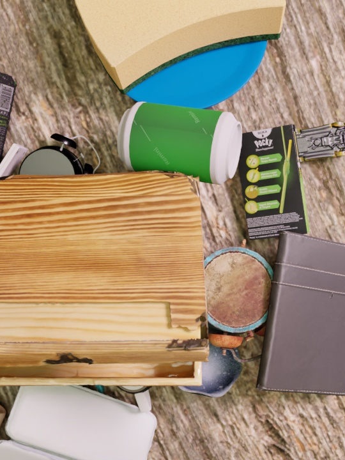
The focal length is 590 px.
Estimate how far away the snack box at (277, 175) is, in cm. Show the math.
Endpoints: (262, 129), (275, 237)
Real size ≈ 15.0 cm
Size in pixels = √((275 − 262)² + (237 − 129)²) = 109 px
Depth = focal length × real size / size in pixels = 590 × 15.0 / 109 = 81.2 cm
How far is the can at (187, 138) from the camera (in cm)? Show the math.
Endpoints: (117, 136), (241, 150)
Real size ≈ 15.4 cm
Size in pixels = √((241 − 117)² + (150 − 136)²) = 125 px
Depth = focal length × real size / size in pixels = 590 × 15.4 / 125 = 72.7 cm
